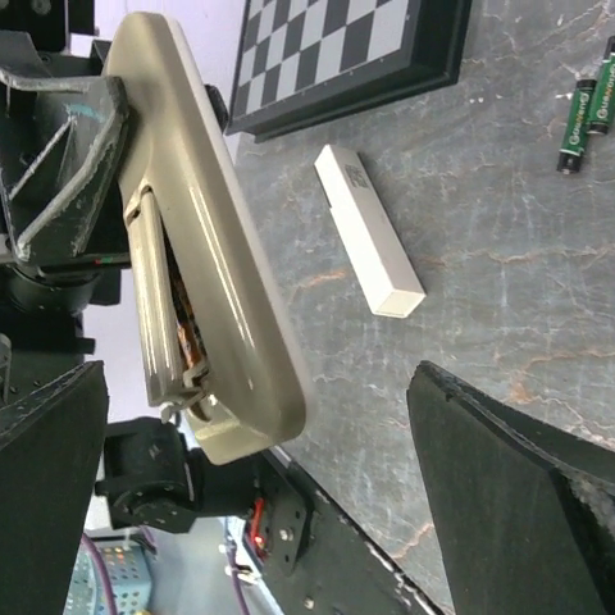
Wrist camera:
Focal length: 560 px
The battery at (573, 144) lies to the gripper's right.
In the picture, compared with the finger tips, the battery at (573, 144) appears higher.
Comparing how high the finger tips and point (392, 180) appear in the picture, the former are lower.
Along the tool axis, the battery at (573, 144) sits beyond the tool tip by 14.5 cm.
